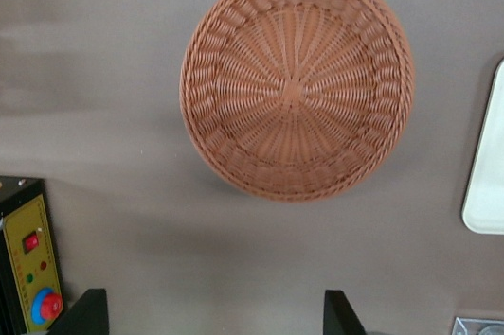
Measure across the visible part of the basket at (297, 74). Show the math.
Actual size ≈ 28.7 cm
Edges: (187, 47), (406, 120)
Apparent size = √((406 − 187)² + (120 − 47)²) = 231 px
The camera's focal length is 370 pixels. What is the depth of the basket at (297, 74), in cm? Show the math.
Distance = focal length × actual size ÷ apparent size = 370 × 28.7 ÷ 231 = 46.0 cm
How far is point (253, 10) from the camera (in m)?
0.464
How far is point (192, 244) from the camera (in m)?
0.620
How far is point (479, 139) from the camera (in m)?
0.512
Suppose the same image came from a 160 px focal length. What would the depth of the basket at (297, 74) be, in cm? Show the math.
Distance = focal length × actual size ÷ apparent size = 160 × 28.7 ÷ 231 = 19.9 cm
